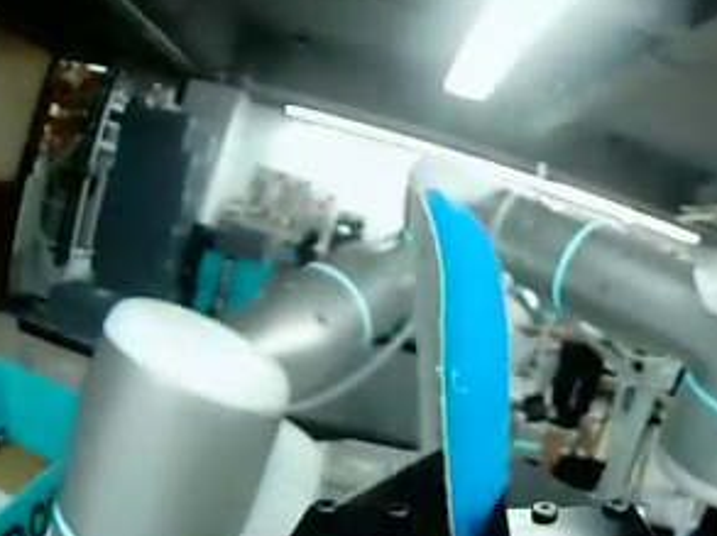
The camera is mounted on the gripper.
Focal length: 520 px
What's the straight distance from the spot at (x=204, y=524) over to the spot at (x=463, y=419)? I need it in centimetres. 15.7cm
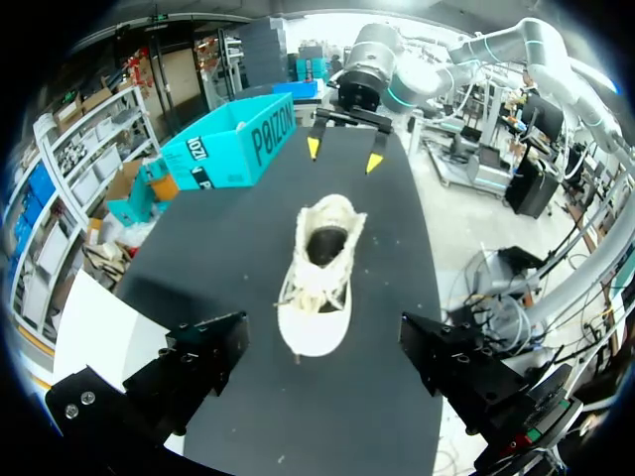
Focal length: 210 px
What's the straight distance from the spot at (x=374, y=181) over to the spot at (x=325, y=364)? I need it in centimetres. 40.7cm
